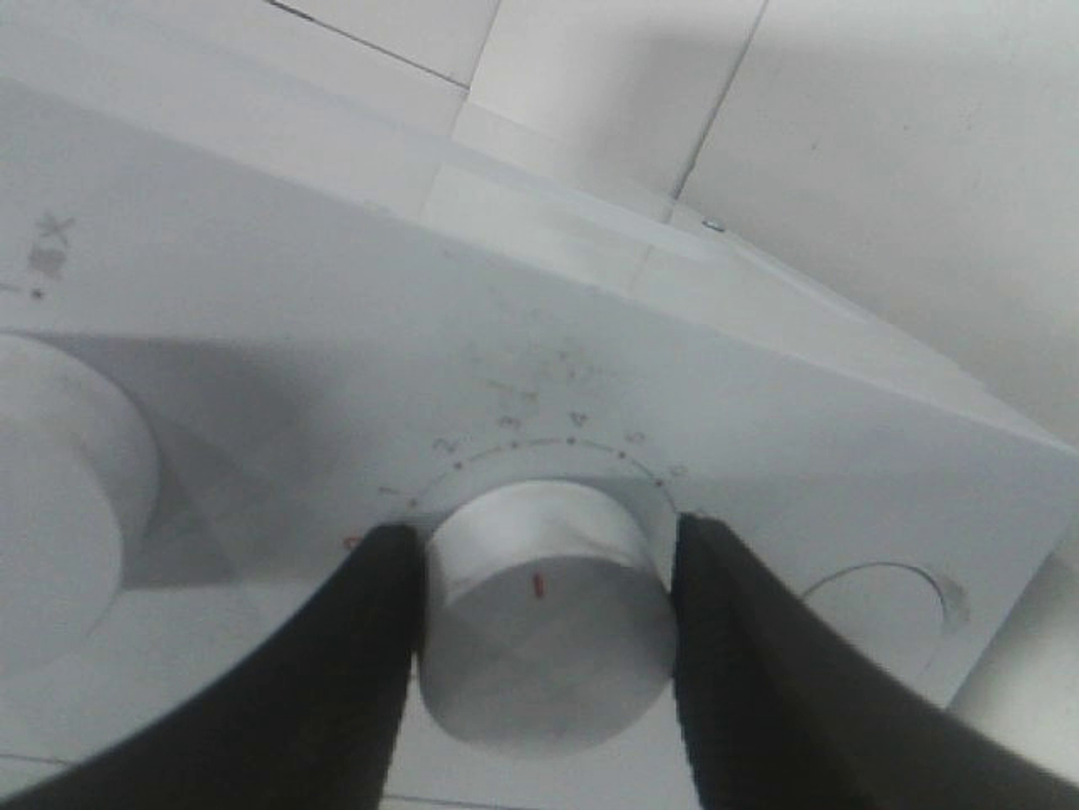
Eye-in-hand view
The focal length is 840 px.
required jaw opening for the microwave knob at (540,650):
1.3 in.
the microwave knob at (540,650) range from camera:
4.4 in.
